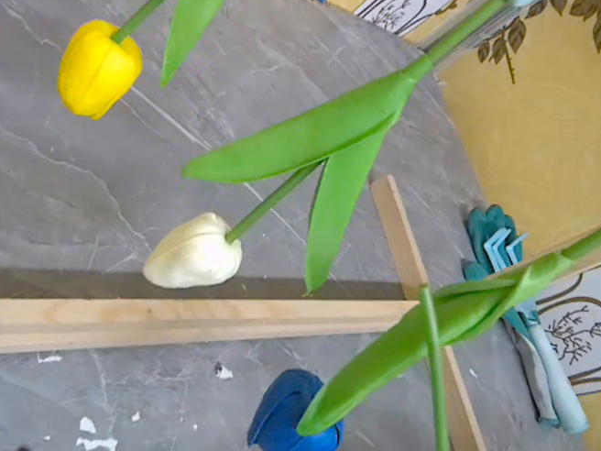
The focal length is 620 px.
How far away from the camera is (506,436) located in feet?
2.07

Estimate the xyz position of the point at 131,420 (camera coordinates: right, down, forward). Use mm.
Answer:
(-97, 101, 355)

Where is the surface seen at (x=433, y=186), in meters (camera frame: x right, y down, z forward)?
(0.153, -0.047, 0.742)

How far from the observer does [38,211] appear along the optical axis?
0.36 metres

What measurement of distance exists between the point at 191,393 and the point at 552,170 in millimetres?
629

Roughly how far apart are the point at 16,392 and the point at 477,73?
2.590 feet

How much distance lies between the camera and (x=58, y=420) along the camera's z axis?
1.065 ft

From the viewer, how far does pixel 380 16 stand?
2.822 ft

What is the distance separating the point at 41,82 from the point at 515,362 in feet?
1.82

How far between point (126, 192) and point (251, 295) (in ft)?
0.38

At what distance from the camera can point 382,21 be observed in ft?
2.88

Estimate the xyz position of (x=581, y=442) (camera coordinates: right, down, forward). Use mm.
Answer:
(299, 213, 737)

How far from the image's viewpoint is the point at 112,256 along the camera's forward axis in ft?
1.26

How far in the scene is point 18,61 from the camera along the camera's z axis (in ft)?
1.28

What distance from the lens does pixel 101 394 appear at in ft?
1.14

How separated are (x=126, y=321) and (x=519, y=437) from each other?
0.46m

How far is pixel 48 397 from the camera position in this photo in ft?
1.06

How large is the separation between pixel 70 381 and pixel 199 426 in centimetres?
8.8
